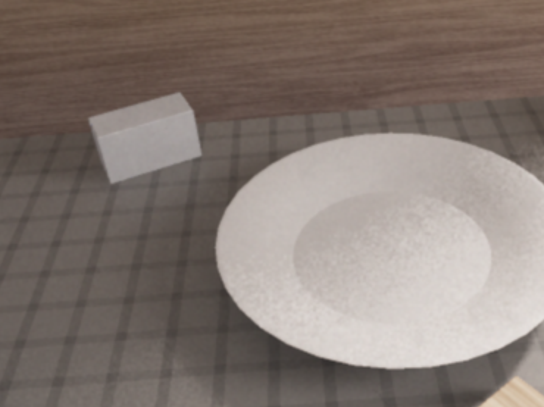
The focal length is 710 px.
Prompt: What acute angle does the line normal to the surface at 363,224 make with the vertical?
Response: approximately 0°

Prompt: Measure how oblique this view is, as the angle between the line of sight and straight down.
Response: approximately 52°

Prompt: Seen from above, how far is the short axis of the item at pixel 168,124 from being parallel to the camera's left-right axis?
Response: approximately 71°

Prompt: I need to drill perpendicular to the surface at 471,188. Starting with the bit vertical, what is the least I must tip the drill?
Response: approximately 23°

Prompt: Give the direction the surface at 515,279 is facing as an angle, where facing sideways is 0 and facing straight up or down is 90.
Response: approximately 67°

